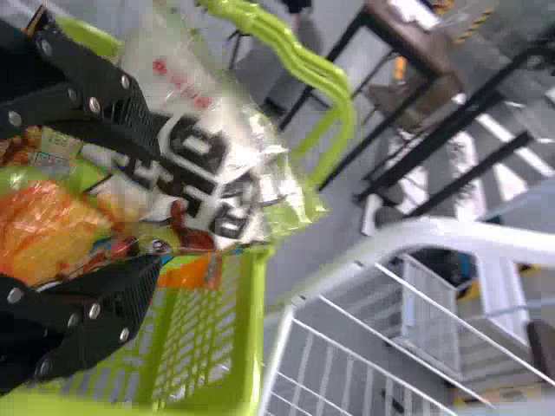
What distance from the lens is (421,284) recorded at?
1.86 m

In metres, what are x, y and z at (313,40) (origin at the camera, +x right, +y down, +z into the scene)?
(0.183, -0.946, 1.936)

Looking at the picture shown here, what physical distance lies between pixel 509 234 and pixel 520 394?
1601mm

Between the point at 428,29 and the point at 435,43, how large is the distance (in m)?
0.11

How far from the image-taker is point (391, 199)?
7.295 ft

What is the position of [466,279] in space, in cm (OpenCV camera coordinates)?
(109.7, 43.8, 201.5)

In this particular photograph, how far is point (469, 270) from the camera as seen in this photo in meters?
2.01

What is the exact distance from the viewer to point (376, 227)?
6.758 feet

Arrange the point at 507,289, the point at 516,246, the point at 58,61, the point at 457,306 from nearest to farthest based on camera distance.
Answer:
1. the point at 58,61
2. the point at 516,246
3. the point at 507,289
4. the point at 457,306

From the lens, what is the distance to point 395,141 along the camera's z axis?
278.2cm

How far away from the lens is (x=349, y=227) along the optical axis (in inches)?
78.39

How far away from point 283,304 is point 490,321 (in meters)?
1.31

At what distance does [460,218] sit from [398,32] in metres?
2.08

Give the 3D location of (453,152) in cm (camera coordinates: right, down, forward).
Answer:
(173.5, -54.4, 341.8)

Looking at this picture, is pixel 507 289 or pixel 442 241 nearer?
pixel 442 241

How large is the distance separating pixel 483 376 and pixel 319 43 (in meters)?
1.91

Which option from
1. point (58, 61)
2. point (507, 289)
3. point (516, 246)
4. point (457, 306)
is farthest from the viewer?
point (457, 306)

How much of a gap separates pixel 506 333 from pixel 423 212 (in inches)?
31.62

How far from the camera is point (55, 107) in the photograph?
0.10 meters

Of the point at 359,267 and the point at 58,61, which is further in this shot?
the point at 359,267

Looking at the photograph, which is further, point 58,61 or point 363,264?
point 363,264

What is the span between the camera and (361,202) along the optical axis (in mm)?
2164

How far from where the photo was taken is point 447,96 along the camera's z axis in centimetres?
215.2
